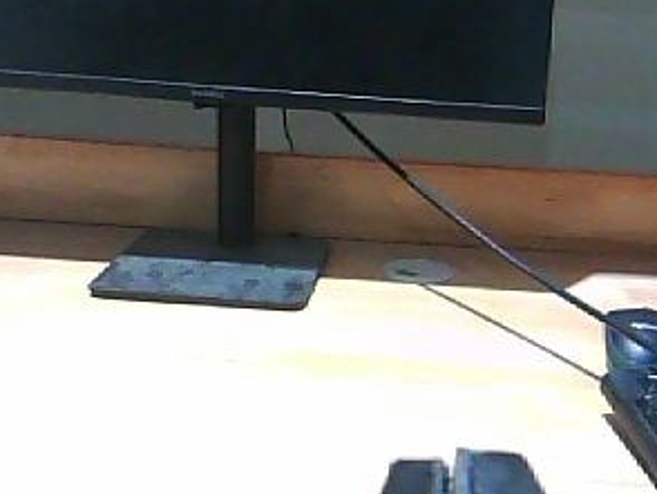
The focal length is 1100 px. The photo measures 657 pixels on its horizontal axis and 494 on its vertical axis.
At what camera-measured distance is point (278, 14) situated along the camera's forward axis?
2.841 ft

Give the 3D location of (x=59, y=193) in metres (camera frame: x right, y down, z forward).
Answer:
(-0.252, -0.051, 1.086)

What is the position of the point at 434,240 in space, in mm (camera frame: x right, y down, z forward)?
(103, -6, 1066)

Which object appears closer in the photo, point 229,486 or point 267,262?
point 229,486

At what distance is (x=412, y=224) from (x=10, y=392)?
45.3 centimetres

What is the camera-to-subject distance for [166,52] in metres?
0.88

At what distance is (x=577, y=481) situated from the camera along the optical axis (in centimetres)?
63.0

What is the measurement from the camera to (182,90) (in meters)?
0.89

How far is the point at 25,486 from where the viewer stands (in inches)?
24.39

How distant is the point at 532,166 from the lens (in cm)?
105.4

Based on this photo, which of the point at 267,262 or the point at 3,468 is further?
the point at 267,262

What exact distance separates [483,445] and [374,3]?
366mm

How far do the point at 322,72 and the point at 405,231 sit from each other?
0.791 ft

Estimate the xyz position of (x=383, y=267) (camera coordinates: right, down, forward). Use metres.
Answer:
(0.050, 0.018, 0.992)

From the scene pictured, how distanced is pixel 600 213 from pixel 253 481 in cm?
54.5

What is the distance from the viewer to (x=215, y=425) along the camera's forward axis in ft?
2.27

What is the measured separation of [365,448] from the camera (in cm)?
66.7

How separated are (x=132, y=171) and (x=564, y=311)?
1.427 ft

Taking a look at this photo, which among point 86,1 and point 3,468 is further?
point 86,1

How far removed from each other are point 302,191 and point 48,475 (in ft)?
1.59

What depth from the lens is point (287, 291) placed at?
0.90 metres
